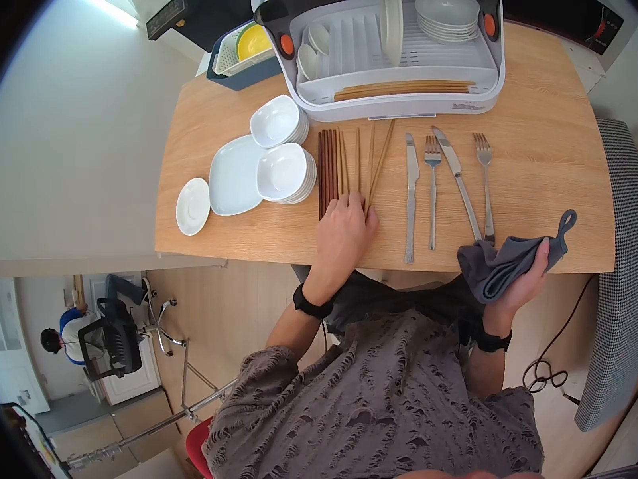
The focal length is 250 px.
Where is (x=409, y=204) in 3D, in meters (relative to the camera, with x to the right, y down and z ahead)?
(0.147, -0.057, 0.382)

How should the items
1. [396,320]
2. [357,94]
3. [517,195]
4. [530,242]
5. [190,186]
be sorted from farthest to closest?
[190,186]
[396,320]
[357,94]
[517,195]
[530,242]

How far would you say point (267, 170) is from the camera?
429mm

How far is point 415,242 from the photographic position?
37.6 cm

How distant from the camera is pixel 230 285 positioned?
5.252ft

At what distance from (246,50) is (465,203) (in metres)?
0.615

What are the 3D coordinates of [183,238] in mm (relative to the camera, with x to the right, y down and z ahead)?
(-372, -4, 598)

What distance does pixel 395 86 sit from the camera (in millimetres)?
358

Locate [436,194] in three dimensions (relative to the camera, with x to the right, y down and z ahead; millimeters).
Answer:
(191, -75, 364)

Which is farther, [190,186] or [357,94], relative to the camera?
[190,186]

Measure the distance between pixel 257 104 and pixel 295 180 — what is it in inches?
12.58

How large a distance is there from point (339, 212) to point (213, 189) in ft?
1.084

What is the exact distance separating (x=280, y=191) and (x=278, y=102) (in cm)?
17.9

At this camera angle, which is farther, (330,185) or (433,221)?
(330,185)

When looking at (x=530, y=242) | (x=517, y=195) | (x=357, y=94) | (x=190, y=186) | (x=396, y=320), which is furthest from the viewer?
(x=190, y=186)

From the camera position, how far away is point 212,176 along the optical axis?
0.529 m

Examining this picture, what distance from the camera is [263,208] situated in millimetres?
496

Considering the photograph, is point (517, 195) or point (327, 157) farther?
point (327, 157)

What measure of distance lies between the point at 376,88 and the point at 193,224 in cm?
51.6

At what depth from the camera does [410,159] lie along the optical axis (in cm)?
38.6

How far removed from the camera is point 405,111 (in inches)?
14.17

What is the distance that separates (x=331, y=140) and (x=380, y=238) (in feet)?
0.687

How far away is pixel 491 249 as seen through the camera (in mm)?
295
